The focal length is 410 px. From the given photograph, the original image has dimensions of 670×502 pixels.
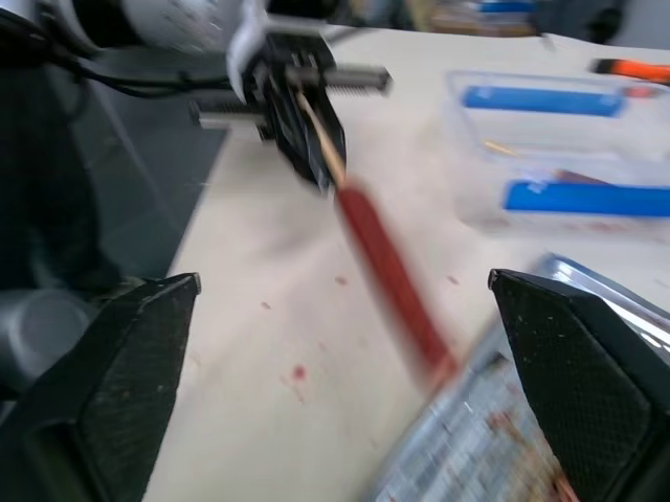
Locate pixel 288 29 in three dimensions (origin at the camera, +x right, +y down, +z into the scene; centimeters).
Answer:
(-2.5, -13.1, 24.2)

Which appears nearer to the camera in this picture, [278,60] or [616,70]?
[278,60]

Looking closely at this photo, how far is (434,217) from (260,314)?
15.6cm

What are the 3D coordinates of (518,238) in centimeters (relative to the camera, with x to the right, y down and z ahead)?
(14.0, -0.9, 30.5)

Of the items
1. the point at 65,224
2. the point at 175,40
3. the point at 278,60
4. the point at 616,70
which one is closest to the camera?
the point at 278,60

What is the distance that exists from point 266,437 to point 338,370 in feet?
0.172

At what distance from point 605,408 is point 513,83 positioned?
0.375 metres

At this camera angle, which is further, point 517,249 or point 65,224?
point 65,224

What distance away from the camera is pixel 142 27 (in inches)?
11.21

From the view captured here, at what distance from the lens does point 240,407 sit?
21.7 centimetres

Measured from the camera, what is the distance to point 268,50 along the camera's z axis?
0.744 ft

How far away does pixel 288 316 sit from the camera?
0.255 meters

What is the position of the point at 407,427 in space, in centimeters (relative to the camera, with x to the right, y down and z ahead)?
(4.0, 9.0, 21.0)

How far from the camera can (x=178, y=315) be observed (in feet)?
0.286

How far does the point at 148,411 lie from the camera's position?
0.232 feet

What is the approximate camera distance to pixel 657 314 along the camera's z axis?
0.249 meters

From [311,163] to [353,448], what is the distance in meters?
0.144

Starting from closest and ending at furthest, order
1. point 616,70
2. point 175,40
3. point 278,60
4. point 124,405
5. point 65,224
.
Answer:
point 124,405, point 278,60, point 175,40, point 616,70, point 65,224

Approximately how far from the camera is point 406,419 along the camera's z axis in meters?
0.212

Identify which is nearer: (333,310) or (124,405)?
(124,405)

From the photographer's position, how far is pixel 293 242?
0.939 feet

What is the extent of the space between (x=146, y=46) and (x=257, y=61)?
0.125m

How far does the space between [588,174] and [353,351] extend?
0.968ft
